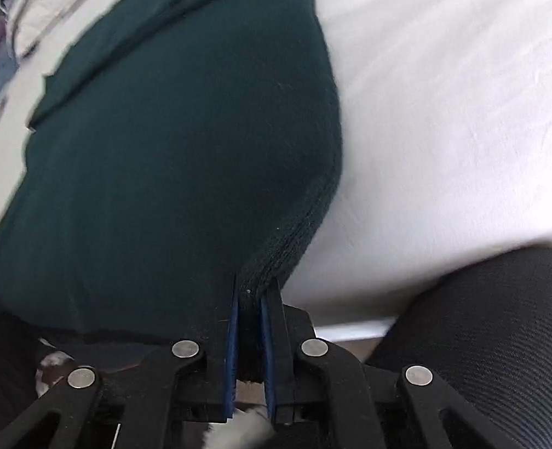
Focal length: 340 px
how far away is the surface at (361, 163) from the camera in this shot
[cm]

18.0 centimeters

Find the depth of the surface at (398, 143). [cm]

16.9 centimeters

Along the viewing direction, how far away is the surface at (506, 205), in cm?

13.9 centimeters

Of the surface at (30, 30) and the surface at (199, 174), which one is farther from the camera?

the surface at (30, 30)

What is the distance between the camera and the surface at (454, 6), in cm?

16.1 centimeters

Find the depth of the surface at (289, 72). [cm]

21.3 centimeters

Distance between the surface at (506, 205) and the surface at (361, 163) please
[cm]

8.2 centimeters

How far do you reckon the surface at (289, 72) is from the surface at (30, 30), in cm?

111.5 centimeters

